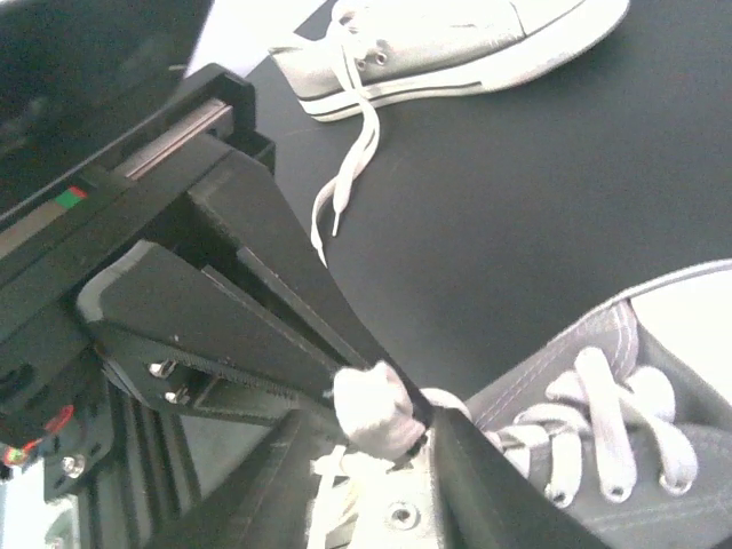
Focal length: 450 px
Tell me whether the jaws would still fall short of the shoe at (384,52) once pushed 5 inches along their axis.

yep

In the wrist view, how should the gripper be shifted to sit in line with the shoe at (384,52)?

0.3 inches right and 3.0 inches up.

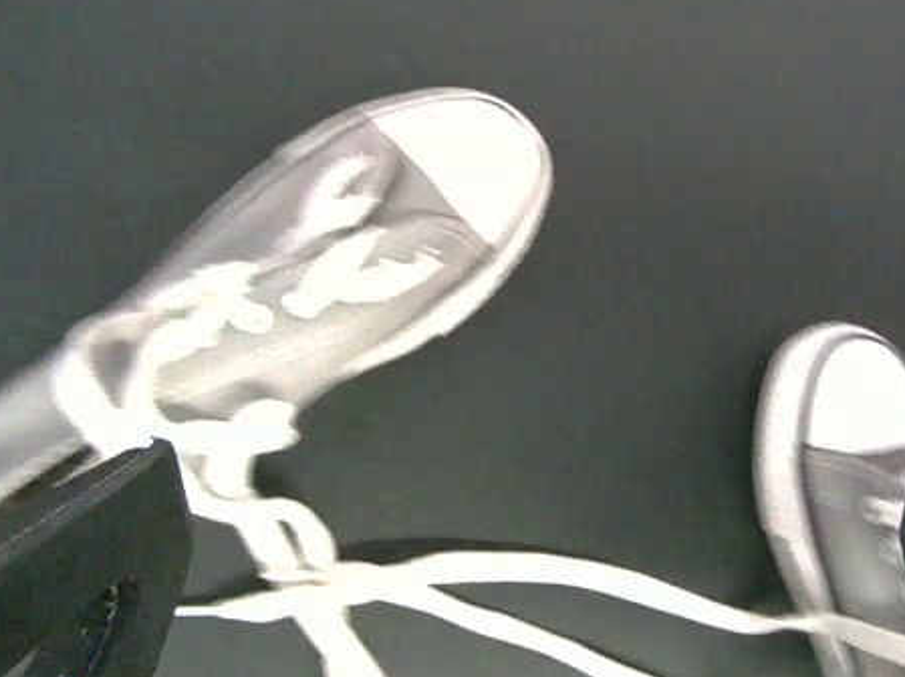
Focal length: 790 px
Tell me whether the jaws would still fall short of the shoe at (847,418) once pushed 10 inches along their axis.

nope

